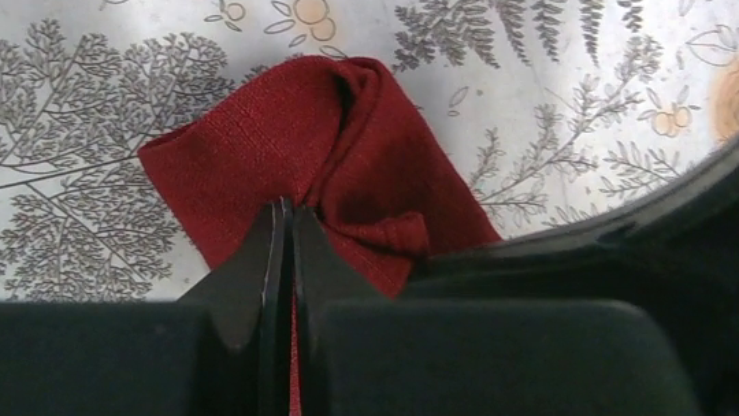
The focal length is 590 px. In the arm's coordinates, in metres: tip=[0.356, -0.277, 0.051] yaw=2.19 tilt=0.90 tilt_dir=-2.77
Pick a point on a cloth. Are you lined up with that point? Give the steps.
Cloth: pixel (318, 137)
Going straight down, the gripper lands at: (255, 194)
Gap right in the picture ≈ 0.011 m
Gap up in the picture ≈ 0.018 m
Picture right, in the arm's axes = (cos(yaw), sin(yaw)) = (cos(2.19), sin(2.19)) = (-0.580, 0.814)
Picture up, in the arm's axes = (-sin(yaw), cos(yaw)) = (-0.814, -0.580)
Move = gap right × picture right + gap up × picture up = 0.011 × (-0.580, 0.814) + 0.018 × (-0.814, -0.580) = (-0.021, -0.001) m
Goal = tip + move = (0.356, -0.277) + (-0.021, -0.001) = (0.335, -0.278) m
Length of the move = √((-0.021)² + (-0.001)²) = 0.021 m
Lined up (within 0.02 m)? 0.021 ≥ 0.02, so no
